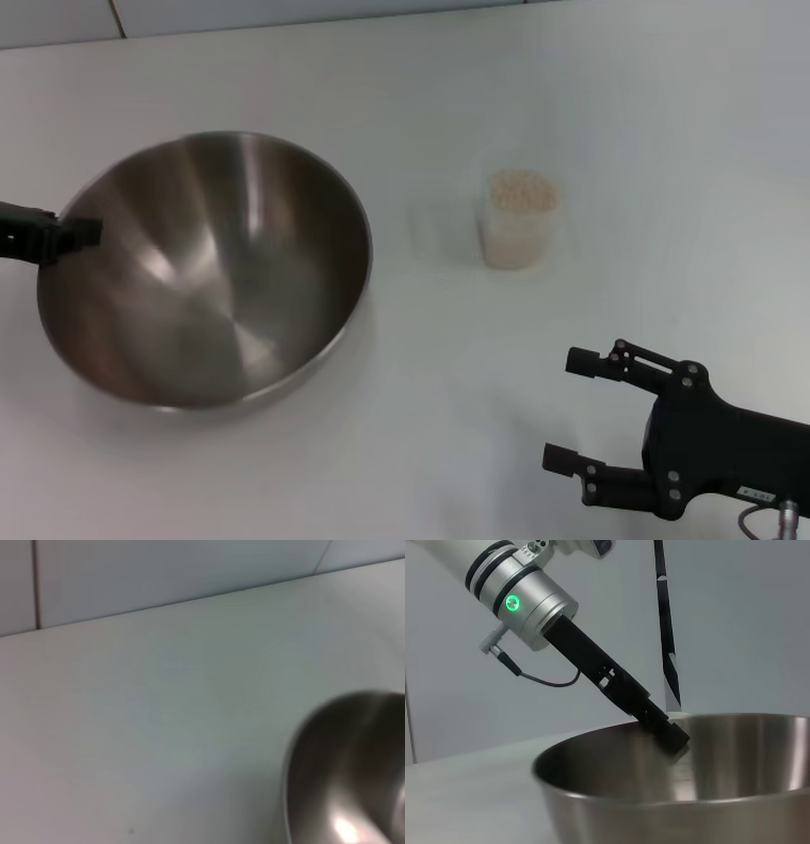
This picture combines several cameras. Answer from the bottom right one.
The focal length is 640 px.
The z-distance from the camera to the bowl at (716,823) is 33 cm.
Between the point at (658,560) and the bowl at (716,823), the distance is 73 cm.
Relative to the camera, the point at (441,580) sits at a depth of 85 cm.
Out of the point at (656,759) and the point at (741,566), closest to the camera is the point at (656,759).
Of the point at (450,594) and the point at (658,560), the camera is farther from the point at (658,560).
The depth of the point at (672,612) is 101 cm.
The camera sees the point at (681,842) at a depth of 33 cm.
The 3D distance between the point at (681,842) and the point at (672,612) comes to 71 cm.
